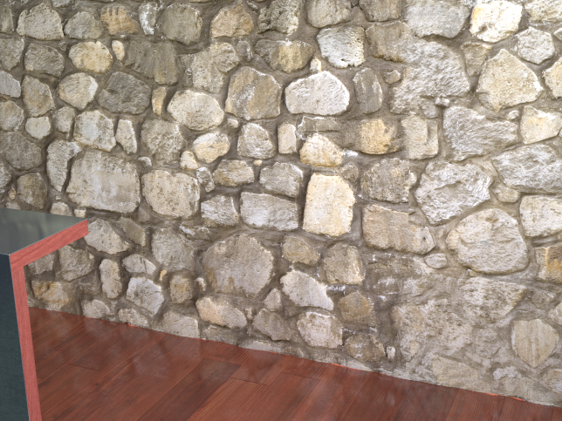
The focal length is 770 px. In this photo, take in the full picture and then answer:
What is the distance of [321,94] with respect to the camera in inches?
95.0

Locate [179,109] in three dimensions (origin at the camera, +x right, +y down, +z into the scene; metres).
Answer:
(-0.35, -0.35, 2.63)

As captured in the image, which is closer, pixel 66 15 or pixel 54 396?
pixel 54 396

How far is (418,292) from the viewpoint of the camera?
8.10 ft

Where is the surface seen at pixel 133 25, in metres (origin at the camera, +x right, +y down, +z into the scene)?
(-0.51, -0.64, 2.63)

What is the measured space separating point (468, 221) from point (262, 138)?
0.71 metres

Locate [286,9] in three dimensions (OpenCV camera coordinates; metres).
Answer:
(0.02, -0.63, 2.38)

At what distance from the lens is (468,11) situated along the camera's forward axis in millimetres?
2163

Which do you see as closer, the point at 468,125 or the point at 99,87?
the point at 468,125

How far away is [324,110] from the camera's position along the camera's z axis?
2431 mm

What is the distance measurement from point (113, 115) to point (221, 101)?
1.47 feet

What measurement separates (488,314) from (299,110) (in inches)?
34.0

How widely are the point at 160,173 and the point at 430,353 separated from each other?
43.7 inches

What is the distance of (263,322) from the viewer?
275 cm

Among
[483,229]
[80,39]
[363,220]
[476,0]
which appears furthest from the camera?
[80,39]

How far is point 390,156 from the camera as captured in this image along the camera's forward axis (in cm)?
238

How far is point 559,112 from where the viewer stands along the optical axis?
2.14 metres

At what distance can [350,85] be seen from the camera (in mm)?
2371

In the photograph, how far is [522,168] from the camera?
2.23m

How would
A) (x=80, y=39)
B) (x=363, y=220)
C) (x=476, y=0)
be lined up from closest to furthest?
(x=476, y=0), (x=363, y=220), (x=80, y=39)

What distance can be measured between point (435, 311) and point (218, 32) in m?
1.14

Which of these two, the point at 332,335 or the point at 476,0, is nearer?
the point at 476,0

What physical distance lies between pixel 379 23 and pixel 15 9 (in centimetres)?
140
